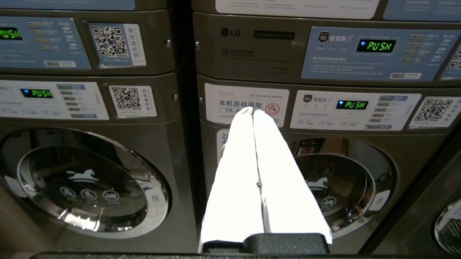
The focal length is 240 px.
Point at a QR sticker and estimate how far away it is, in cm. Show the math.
Position in the image: (109, 37)
Opposite edges: (95, 42), (126, 42)
Apparent size = 126 - 95 = 31 px
True size ≈ 6.3 cm
Depth = focal length * true size / apparent size = 240 * 6.3 / 31 = 48.8 cm
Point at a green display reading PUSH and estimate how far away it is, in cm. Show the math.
Position in the image: (29, 92)
Opposite edges: (22, 93), (51, 94)
Apparent size = sqrt((51 - 22)^2 + (94 - 93)^2) = 29 px
True size ≈ 7.3 cm
Depth = focal length * true size / apparent size = 240 * 7.3 / 29 = 60.4 cm
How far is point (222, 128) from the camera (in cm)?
62.4
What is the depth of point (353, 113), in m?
0.568
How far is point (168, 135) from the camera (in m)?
0.667
